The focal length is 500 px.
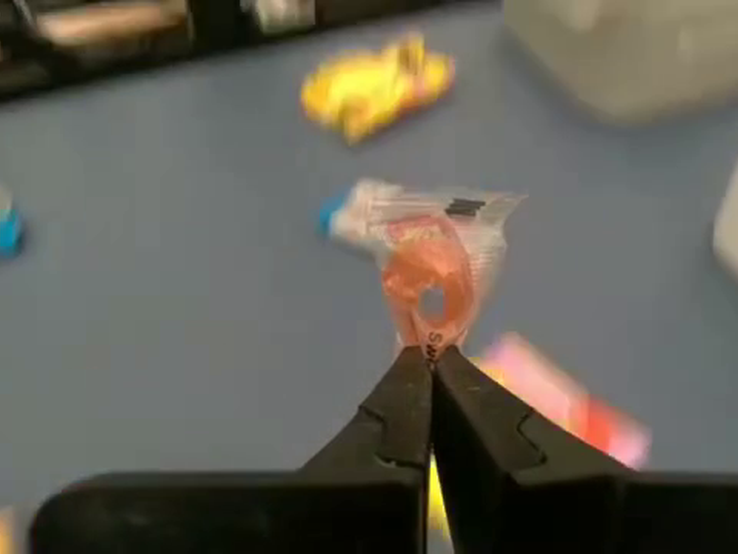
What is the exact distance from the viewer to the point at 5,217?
1.039ft

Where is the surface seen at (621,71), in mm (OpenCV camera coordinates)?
(157, -127, 304)

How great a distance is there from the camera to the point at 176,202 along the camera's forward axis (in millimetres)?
328

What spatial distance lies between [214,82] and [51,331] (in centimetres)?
25.7

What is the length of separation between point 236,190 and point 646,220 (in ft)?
0.821

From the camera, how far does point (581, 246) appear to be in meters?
0.268

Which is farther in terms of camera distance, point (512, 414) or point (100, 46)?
point (100, 46)

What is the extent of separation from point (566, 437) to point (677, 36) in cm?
31.2

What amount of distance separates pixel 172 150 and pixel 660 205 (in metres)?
0.326

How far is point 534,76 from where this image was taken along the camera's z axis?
15.16 inches

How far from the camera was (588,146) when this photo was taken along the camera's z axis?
322mm

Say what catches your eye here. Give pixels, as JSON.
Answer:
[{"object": "clear wrapper", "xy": [426, 277]}]

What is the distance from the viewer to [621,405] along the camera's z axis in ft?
0.682

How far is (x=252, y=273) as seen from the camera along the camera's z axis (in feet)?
0.919

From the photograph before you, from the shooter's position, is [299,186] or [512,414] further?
[299,186]

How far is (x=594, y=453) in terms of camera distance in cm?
6.2

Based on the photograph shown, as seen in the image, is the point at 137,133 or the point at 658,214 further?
the point at 137,133

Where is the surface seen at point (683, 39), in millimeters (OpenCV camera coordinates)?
(185, -139, 286)
